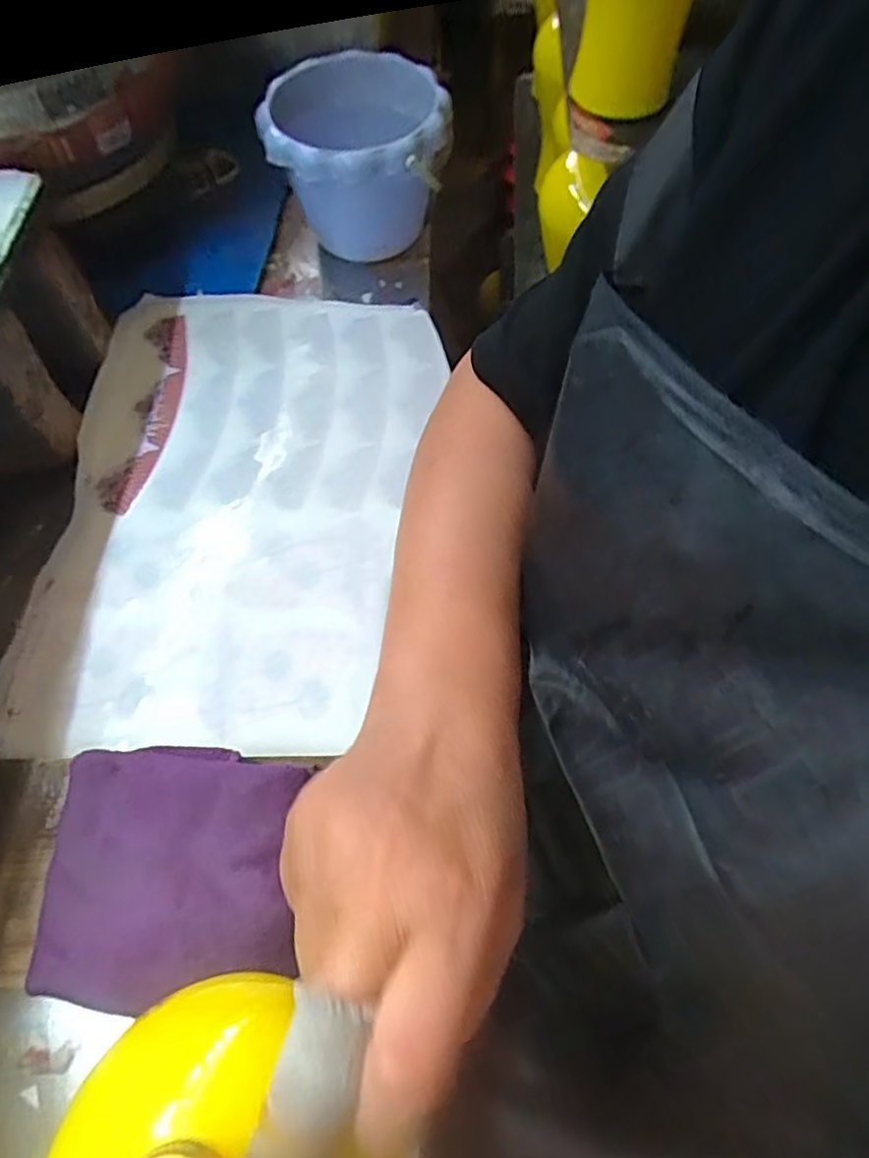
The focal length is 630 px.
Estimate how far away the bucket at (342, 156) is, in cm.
56.0
